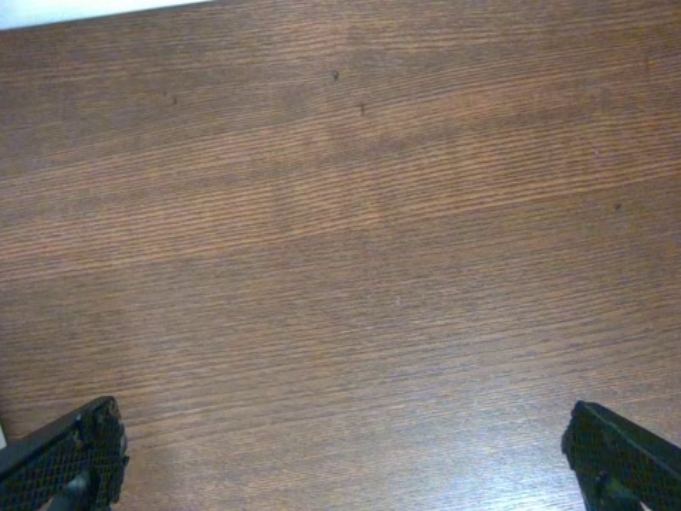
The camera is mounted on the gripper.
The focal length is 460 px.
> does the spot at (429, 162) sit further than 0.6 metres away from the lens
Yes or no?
No
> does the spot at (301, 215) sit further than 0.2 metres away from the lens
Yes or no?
Yes
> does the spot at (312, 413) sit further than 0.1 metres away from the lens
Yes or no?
Yes
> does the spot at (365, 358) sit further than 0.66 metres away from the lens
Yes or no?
No
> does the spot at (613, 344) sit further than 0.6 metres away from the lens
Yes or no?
No
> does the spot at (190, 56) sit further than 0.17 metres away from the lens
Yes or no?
Yes
